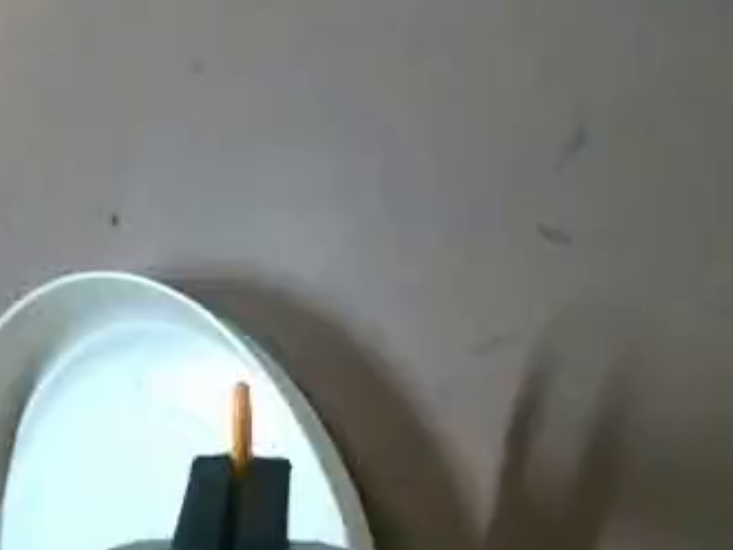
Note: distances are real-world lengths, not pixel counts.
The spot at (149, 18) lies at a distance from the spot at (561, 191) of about 5.8 in.
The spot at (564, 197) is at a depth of 7.1 in.
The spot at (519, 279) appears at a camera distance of 7.3 in.
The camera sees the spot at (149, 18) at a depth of 10.2 in.
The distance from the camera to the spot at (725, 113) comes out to 6.4 in.
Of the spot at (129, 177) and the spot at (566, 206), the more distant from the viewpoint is the spot at (129, 177).
